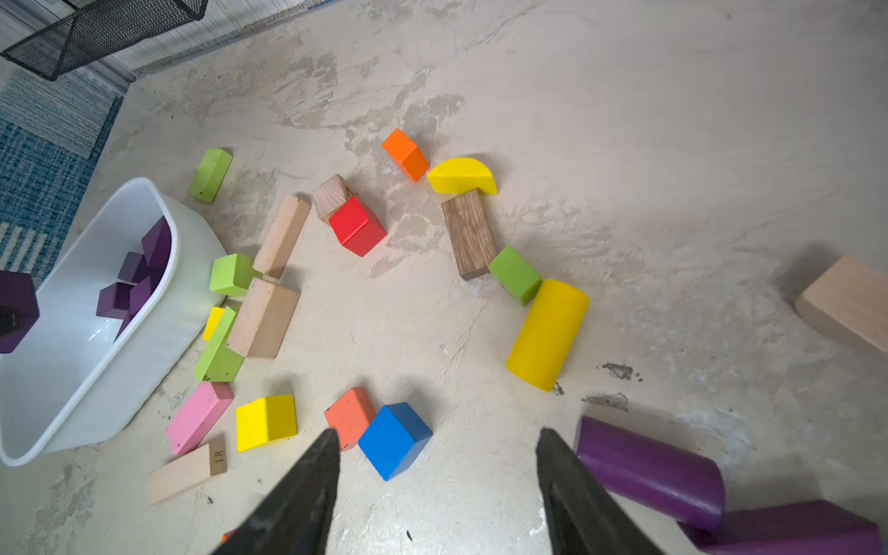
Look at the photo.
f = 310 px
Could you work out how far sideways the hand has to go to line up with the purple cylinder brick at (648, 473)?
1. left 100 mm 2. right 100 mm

2.

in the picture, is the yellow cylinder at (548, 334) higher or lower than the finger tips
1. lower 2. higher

2.

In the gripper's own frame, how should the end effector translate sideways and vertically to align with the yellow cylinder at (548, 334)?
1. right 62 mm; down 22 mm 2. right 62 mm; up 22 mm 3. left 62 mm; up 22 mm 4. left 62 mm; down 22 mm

1.

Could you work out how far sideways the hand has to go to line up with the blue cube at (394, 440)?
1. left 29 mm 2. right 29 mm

1.

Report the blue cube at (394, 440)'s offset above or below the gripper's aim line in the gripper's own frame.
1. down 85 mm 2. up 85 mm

1.

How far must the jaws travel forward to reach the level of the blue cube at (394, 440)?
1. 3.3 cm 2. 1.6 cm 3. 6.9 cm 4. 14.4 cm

3.

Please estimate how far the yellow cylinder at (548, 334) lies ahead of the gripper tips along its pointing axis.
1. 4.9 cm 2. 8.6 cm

2.

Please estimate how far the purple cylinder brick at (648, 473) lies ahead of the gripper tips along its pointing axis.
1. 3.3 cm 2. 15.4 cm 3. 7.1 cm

1.

